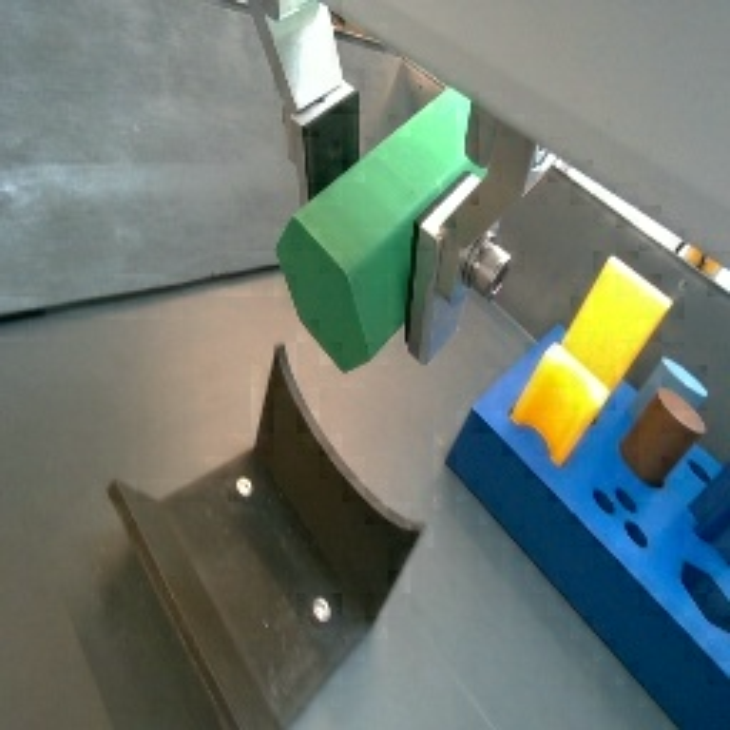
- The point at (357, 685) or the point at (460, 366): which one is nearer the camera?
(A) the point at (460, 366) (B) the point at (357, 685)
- B
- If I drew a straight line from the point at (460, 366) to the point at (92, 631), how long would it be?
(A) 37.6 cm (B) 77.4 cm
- A
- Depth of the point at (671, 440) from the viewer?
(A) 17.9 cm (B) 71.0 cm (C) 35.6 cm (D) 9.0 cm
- C
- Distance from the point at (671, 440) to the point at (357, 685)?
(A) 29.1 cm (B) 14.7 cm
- A
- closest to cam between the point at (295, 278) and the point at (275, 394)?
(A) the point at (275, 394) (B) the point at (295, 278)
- B
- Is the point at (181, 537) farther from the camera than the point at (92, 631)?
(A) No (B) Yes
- B
